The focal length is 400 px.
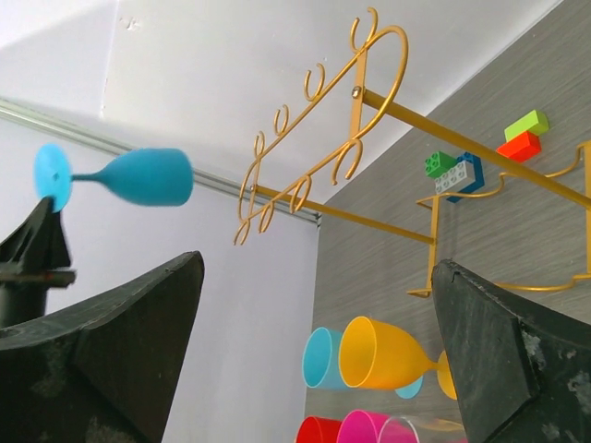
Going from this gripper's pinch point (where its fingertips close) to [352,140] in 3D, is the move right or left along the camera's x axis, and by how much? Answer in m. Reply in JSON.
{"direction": "right", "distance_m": 0.032}

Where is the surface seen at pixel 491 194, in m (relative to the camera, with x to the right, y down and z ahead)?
(0.287, -0.040, 0.564)

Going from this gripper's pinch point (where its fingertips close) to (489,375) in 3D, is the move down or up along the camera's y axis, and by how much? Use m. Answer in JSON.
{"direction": "down", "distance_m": 0.021}

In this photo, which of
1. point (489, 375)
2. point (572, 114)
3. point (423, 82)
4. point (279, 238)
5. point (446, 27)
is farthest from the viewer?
point (279, 238)

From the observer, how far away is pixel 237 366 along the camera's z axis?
3.059 feet

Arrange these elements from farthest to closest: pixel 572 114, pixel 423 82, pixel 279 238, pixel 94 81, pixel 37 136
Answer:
pixel 279 238 → pixel 37 136 → pixel 94 81 → pixel 423 82 → pixel 572 114

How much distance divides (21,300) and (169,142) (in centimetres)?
60.4

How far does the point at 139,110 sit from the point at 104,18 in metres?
0.21

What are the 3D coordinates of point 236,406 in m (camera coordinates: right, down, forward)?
(-0.130, 0.414, 0.898)

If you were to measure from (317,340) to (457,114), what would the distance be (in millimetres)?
463

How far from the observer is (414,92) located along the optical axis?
2.531ft

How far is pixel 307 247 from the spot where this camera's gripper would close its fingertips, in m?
1.01

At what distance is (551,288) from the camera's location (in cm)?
43.6

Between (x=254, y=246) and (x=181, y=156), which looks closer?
(x=181, y=156)

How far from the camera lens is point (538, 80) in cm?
55.1

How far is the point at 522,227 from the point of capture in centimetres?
50.4

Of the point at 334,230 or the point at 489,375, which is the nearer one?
the point at 489,375

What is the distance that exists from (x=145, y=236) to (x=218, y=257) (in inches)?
7.03

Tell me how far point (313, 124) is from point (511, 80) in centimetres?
40.7

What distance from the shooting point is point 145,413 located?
10.7 centimetres

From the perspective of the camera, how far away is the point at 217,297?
97.9 centimetres

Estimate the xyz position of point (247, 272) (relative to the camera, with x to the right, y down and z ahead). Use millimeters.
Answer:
(-121, 132, 1042)

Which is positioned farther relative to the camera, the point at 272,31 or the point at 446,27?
the point at 272,31

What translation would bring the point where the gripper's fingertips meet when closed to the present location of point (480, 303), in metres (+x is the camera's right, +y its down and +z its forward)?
(0.042, 0.004, -0.047)

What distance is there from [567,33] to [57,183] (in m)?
0.68

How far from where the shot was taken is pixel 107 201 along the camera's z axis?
95.0 cm

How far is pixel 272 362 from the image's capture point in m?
0.97
